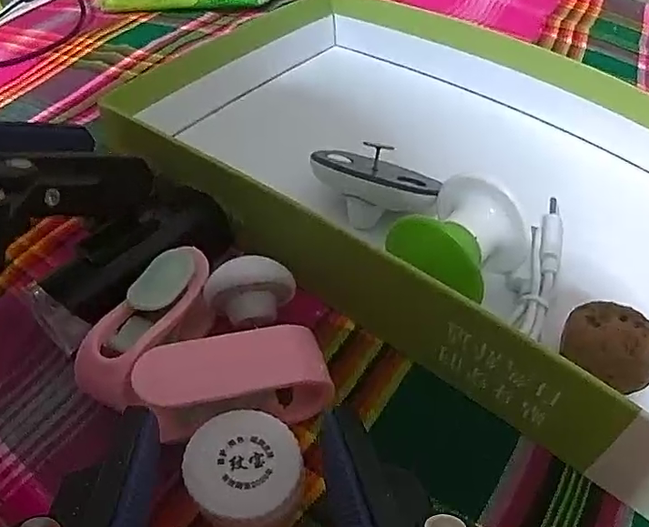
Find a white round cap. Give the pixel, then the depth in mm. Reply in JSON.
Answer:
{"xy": [241, 469], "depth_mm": 115}

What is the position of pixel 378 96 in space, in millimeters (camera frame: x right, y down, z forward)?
(27, -78, 255)

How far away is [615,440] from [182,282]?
0.118 m

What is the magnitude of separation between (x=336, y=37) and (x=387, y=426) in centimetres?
22.2

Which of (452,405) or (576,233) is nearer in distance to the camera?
(452,405)

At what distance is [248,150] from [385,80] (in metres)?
0.084

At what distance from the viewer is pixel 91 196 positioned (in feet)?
0.486

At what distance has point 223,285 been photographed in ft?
0.489

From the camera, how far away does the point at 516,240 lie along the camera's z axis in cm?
15.7

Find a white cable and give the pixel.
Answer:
(544, 264)

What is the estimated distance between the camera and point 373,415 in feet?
0.473

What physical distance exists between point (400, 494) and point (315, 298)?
3.40 inches

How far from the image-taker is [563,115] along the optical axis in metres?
0.228

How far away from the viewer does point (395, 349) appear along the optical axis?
0.158 meters

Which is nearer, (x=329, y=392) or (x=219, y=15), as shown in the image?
(x=329, y=392)

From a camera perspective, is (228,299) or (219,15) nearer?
(228,299)

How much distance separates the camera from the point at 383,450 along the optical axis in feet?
0.451

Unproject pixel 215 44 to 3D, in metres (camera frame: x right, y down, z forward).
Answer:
(-0.045, -0.097, 0.229)

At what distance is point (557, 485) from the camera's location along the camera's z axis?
0.128m
